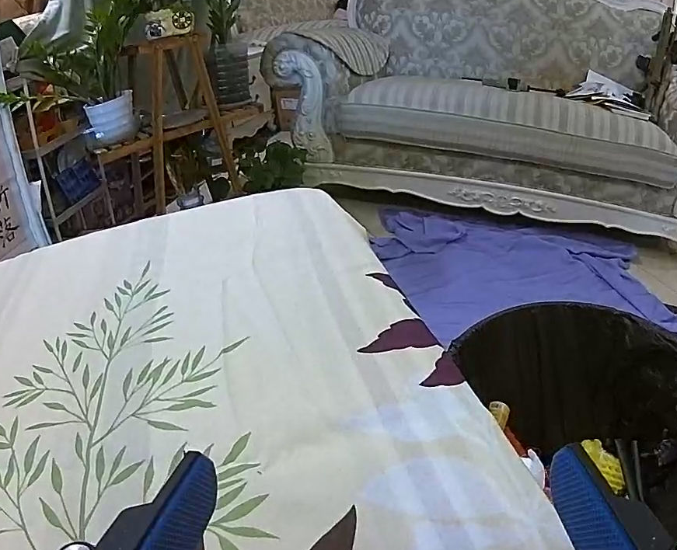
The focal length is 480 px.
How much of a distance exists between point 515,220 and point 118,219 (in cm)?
147.9

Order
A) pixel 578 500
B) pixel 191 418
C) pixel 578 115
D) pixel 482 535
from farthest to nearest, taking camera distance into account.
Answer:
pixel 578 115 > pixel 191 418 > pixel 482 535 > pixel 578 500

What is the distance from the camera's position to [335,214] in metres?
0.435

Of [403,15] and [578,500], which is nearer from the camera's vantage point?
[578,500]

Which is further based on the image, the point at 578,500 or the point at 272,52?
the point at 272,52

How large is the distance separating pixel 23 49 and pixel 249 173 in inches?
35.24

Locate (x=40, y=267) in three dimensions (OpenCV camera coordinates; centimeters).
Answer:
(-29.1, -1.6, 39.9)

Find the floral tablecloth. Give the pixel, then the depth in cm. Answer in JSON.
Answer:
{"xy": [64, 367], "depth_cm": 28.0}

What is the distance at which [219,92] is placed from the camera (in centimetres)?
140.2

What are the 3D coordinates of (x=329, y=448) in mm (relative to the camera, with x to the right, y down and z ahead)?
(-5, 83, 219)

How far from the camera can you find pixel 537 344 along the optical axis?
0.412m

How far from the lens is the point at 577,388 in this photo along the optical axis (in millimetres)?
415

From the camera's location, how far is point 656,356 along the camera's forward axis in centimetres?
37.0

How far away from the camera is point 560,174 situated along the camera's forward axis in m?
1.516

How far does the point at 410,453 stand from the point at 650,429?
0.313 m

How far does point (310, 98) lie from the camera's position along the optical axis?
1.708m

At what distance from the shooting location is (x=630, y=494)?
0.338 m

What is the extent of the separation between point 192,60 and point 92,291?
123.8cm
